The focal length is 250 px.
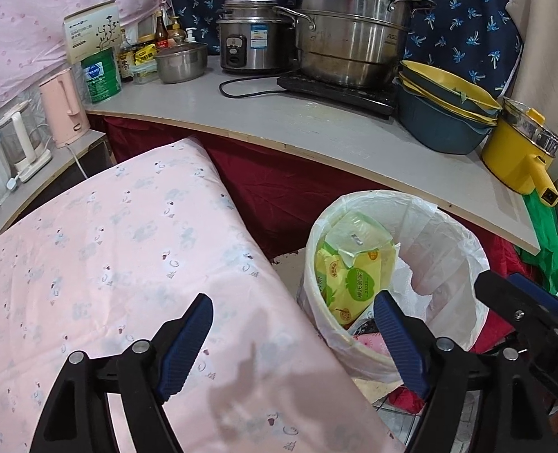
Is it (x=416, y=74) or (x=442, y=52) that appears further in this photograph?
(x=442, y=52)

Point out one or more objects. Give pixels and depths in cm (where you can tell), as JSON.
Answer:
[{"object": "yellow-green snack packet", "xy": [352, 280], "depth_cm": 32.0}, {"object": "pink bedsheet", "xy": [107, 267], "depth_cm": 26.8}, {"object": "grey counter", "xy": [332, 137], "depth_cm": 41.4}, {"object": "white liner", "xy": [446, 247], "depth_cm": 31.5}, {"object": "yellow pot", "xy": [520, 157]}]

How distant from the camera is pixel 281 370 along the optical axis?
0.200 meters

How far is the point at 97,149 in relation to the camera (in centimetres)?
58.4

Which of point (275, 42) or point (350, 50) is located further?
point (275, 42)

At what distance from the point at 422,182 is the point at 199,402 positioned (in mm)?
404

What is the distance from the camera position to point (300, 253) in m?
0.577

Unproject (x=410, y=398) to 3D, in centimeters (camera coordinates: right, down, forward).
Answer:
(44.3, 59.6, 62.6)

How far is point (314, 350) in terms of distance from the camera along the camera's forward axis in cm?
21.4

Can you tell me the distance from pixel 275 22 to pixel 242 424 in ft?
2.757

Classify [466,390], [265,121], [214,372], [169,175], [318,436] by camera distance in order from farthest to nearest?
1. [265,121]
2. [169,175]
3. [214,372]
4. [318,436]
5. [466,390]

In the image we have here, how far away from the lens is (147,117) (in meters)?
0.501

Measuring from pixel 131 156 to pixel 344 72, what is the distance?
766 mm

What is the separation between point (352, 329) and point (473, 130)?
16.15 inches

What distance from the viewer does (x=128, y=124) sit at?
1.990 ft

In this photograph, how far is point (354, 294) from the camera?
32.1 cm

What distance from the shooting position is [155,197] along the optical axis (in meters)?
0.348

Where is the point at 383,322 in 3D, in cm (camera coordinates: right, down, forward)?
(4.6, 4.3, 9.9)
